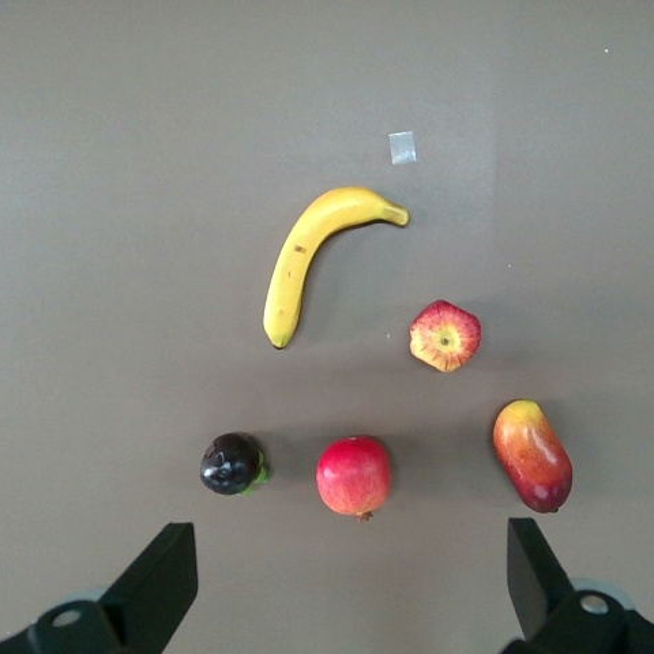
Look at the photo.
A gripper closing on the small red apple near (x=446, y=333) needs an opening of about 64 millimetres.
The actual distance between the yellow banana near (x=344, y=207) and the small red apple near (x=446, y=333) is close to 154 millimetres.
